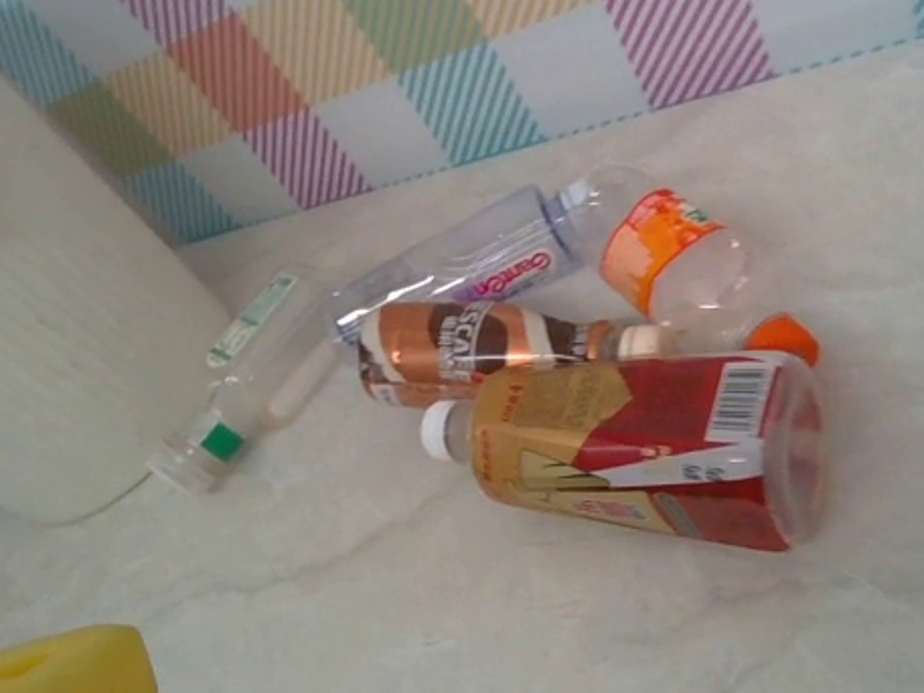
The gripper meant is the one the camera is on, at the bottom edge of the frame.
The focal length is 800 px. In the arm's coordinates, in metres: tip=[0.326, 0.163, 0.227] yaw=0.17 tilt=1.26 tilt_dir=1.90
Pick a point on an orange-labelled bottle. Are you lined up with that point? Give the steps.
Orange-labelled bottle: pixel (675, 248)
Spot straight below the gripper: below the picture
Error right in the picture ~ -0.006 m
Error up in the picture ~ 0.257 m
Picture right, in the arm's axes = (cos(yaw), sin(yaw)) = (cos(0.17), sin(0.17)) = (0.986, 0.169)
Picture up, in the arm's axes = (-sin(yaw), cos(yaw)) = (-0.169, 0.986)
Move = error right * picture right + error up * picture up = -0.006 * (0.986, 0.169) + 0.257 * (-0.169, 0.986) = (-0.049, 0.252) m
Goal = tip + move = (0.326, 0.163) + (-0.049, 0.252) = (0.277, 0.415) m
Length of the move = sqrt((-0.049)**2 + 0.252**2) = 0.257 m
Lined up (within 0.02 m)? 0.257 >= 0.02, so no
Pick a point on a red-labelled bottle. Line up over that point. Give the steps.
Red-labelled bottle: pixel (645, 450)
Spot straight below the gripper: below the picture
Error right in the picture ~ -0.030 m
Error up in the picture ~ 0.141 m
Picture right, in the arm's axes = (cos(yaw), sin(yaw)) = (cos(0.17), sin(0.17)) = (0.986, 0.169)
Picture up, in the arm's axes = (-sin(yaw), cos(yaw)) = (-0.169, 0.986)
Move = error right * picture right + error up * picture up = -0.030 * (0.986, 0.169) + 0.141 * (-0.169, 0.986) = (-0.053, 0.134) m
Goal = tip + move = (0.326, 0.163) + (-0.053, 0.134) = (0.273, 0.297) m
Length of the move = sqrt((-0.053)**2 + 0.134**2) = 0.144 m
Lined up before the move (within 0.02 m)? 0.144 >= 0.02, so no
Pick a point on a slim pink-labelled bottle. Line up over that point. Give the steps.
Slim pink-labelled bottle: pixel (483, 266)
Spot straight below the gripper: below the picture
Error right in the picture ~ -0.117 m
Error up in the picture ~ 0.316 m
Picture right, in the arm's axes = (cos(yaw), sin(yaw)) = (cos(0.17), sin(0.17)) = (0.986, 0.169)
Picture up, in the arm's axes = (-sin(yaw), cos(yaw)) = (-0.169, 0.986)
Move = error right * picture right + error up * picture up = -0.117 * (0.986, 0.169) + 0.316 * (-0.169, 0.986) = (-0.169, 0.292) m
Goal = tip + move = (0.326, 0.163) + (-0.169, 0.292) = (0.157, 0.455) m
Length of the move = sqrt((-0.169)**2 + 0.292**2) = 0.337 m
Lined up before the move (within 0.02 m)? 0.337 >= 0.02, so no
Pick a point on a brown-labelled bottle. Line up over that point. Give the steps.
Brown-labelled bottle: pixel (483, 343)
Spot straight below the gripper: below the picture
Error right in the picture ~ -0.107 m
Error up in the picture ~ 0.240 m
Picture right, in the arm's axes = (cos(yaw), sin(yaw)) = (cos(0.17), sin(0.17)) = (0.986, 0.169)
Picture up, in the arm's axes = (-sin(yaw), cos(yaw)) = (-0.169, 0.986)
Move = error right * picture right + error up * picture up = -0.107 * (0.986, 0.169) + 0.240 * (-0.169, 0.986) = (-0.146, 0.219) m
Goal = tip + move = (0.326, 0.163) + (-0.146, 0.219) = (0.180, 0.382) m
Length of the move = sqrt((-0.146)**2 + 0.219**2) = 0.263 m
Lined up before the move (within 0.02 m)? 0.263 >= 0.02, so no
